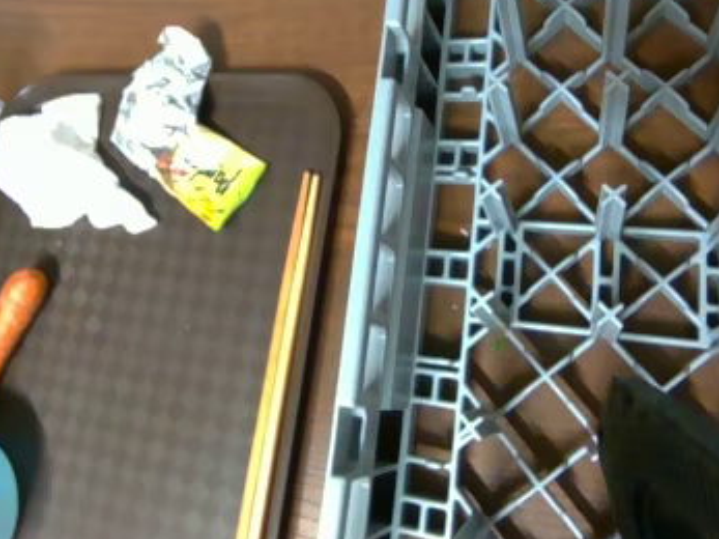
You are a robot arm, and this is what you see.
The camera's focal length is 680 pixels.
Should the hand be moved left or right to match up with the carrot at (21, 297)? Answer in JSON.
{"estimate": "left"}

